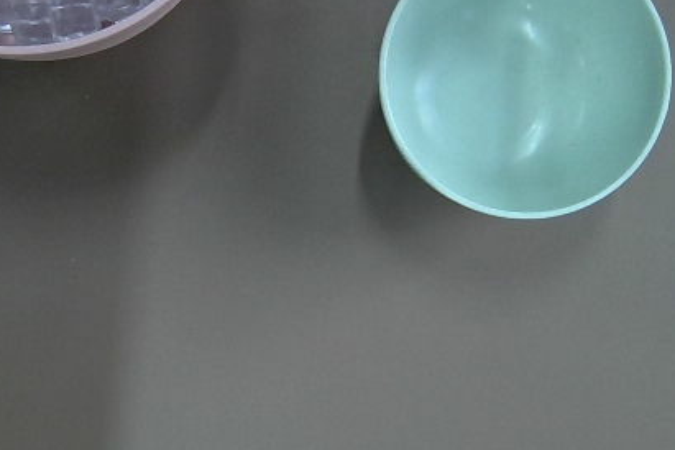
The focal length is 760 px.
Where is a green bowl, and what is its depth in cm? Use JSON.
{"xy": [526, 64], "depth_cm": 40.2}
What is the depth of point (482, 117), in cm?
40.4
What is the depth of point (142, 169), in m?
0.410
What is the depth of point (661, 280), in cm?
41.0
